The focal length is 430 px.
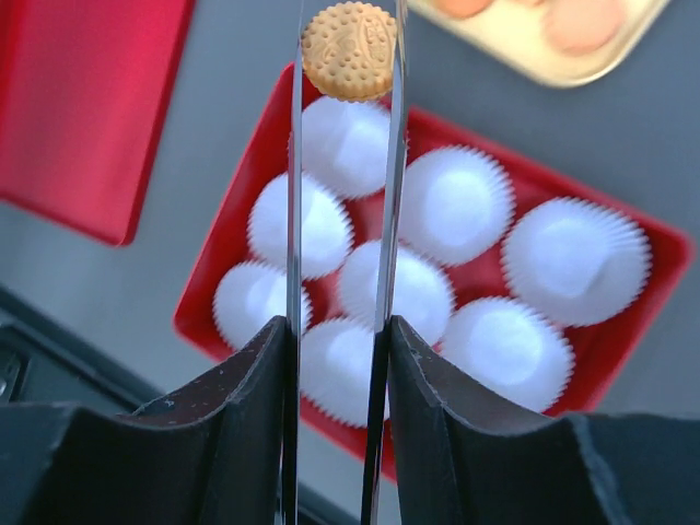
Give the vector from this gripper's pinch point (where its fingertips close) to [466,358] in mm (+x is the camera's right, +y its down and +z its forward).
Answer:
(78, 39, 125)

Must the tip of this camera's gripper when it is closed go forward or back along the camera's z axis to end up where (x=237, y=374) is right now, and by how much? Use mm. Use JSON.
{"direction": "back", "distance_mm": 58}

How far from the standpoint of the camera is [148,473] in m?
0.045

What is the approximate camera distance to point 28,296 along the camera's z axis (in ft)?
1.351

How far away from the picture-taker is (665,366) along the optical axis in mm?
267

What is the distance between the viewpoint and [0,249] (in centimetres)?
41.9

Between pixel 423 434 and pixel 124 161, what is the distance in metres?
0.383

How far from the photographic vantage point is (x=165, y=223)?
36.5 centimetres

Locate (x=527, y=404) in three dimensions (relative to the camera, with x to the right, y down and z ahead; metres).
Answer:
(0.111, 0.086, 0.266)

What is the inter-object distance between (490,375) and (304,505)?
0.190 m

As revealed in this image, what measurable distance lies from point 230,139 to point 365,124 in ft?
0.399

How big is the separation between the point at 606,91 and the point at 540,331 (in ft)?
0.519

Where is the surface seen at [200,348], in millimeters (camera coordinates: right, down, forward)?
(-105, 58, 302)

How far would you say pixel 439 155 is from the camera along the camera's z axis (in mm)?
270

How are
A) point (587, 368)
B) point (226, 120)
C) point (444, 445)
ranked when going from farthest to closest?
point (226, 120) > point (587, 368) > point (444, 445)

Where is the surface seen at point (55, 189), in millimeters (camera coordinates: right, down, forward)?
(-275, -71, 396)

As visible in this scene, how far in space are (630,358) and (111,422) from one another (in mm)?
312

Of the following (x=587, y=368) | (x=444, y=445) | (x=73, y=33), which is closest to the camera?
(x=444, y=445)

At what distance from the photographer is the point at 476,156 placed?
0.263 metres

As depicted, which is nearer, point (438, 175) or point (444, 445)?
point (444, 445)

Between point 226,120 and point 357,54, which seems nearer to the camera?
point 357,54

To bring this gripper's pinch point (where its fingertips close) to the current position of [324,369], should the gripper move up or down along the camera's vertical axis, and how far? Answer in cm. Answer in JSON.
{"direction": "down", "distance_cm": 5.2}

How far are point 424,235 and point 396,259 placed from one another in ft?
0.079

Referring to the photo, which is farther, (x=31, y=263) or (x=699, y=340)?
(x=31, y=263)

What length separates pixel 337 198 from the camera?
0.960 feet

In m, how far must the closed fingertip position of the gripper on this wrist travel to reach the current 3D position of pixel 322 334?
0.155

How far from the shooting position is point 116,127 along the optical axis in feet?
1.225
